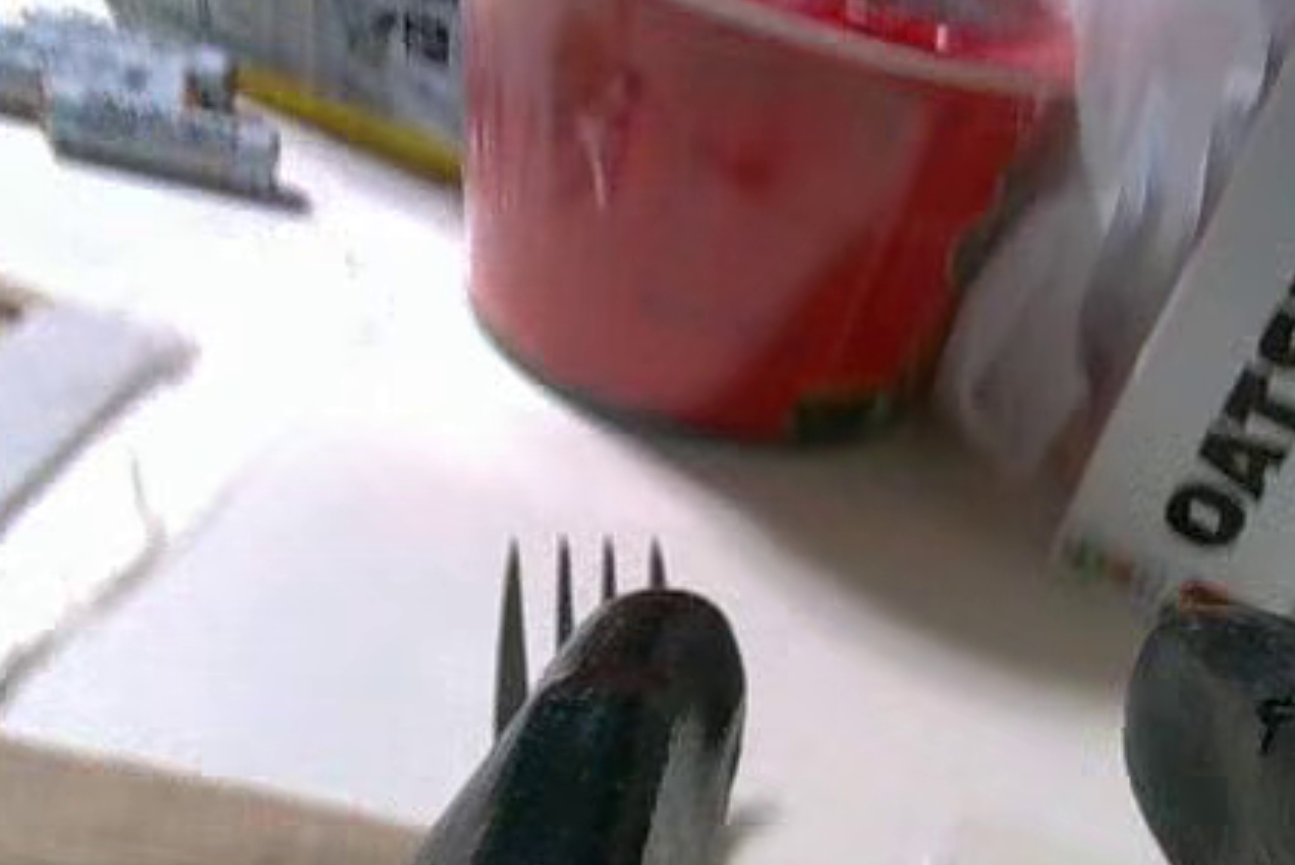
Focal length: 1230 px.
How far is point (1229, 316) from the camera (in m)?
0.20
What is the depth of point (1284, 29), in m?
0.18
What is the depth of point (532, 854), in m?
0.07
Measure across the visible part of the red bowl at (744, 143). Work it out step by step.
Actual size ≈ 11.5 cm
Opposite edges: (465, 143), (1064, 143)
Size in the image = 1064 − 465 = 599 px
